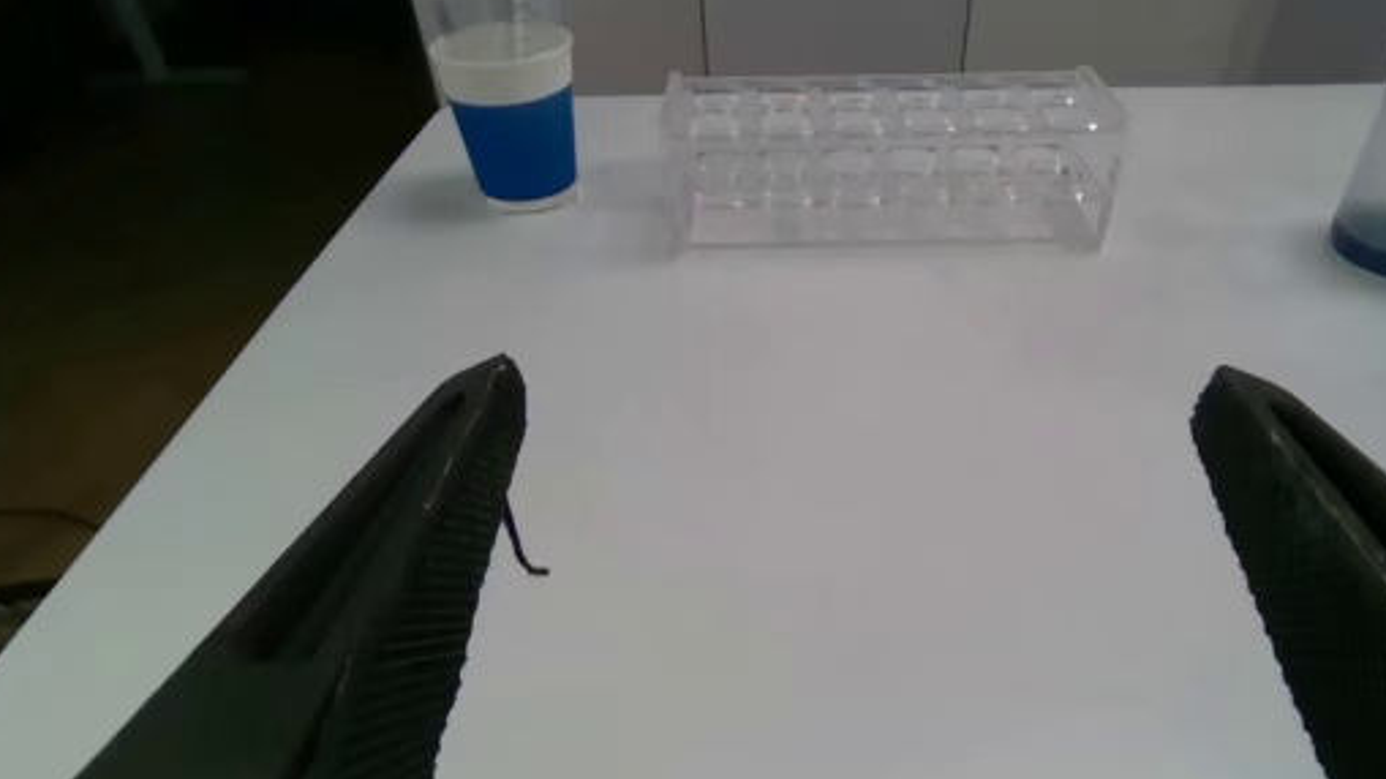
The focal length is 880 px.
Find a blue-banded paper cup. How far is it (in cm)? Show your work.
Location: (505, 61)
Opposite edges: (499, 22), (508, 207)
Size in pixels = sqrt((508 - 499)^2 + (207 - 22)^2) = 185 px
Physical size: about 10.1 cm
Depth = focal length * physical size / size in pixels = 880 * 10.1 / 185 = 48.0 cm
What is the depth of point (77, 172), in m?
2.342
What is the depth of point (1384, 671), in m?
0.081
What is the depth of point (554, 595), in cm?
31.0
